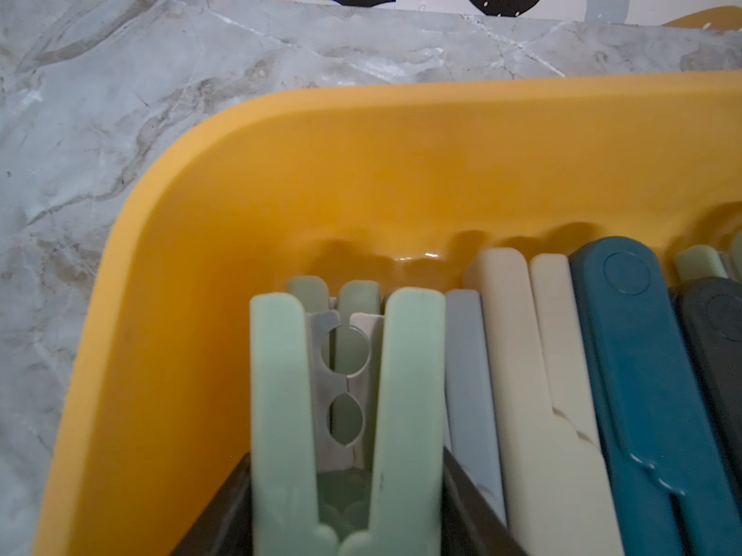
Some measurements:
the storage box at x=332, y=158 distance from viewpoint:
10.0 cm
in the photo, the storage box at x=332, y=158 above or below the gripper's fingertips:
above
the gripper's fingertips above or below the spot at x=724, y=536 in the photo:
above
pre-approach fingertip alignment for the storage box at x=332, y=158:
left by 0.2 cm and up by 7.8 cm
